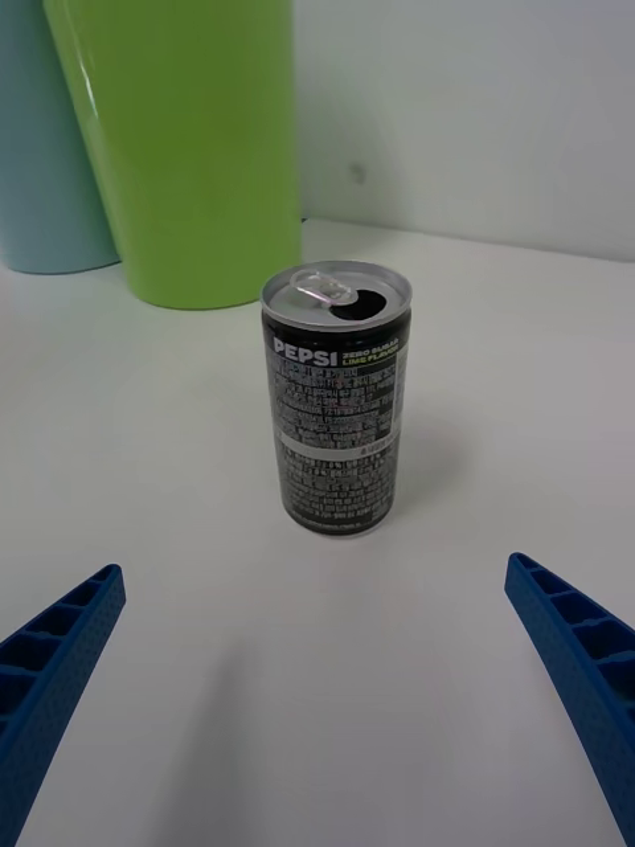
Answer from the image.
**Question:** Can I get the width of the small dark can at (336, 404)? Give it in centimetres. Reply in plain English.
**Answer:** Side to side, the width of the small dark can at (336, 404) is about 5 centimetres.

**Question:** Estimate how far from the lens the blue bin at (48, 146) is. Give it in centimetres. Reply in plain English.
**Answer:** From the viewpoint of this photo, the blue bin at (48, 146) is 39 centimetres away.

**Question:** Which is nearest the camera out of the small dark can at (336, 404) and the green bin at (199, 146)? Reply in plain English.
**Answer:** Depth-wise, of the small dark can at (336, 404) and the green bin at (199, 146), the nearer is the small dark can.

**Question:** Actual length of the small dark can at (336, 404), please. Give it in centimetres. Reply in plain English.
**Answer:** The object referred to as the small dark can at (336, 404) is roughly 11 centimetres long.

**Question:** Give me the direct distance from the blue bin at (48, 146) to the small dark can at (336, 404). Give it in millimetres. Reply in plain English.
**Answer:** Measured in 3D, the distance from the blue bin at (48, 146) to the small dark can at (336, 404) is 365 millimetres.

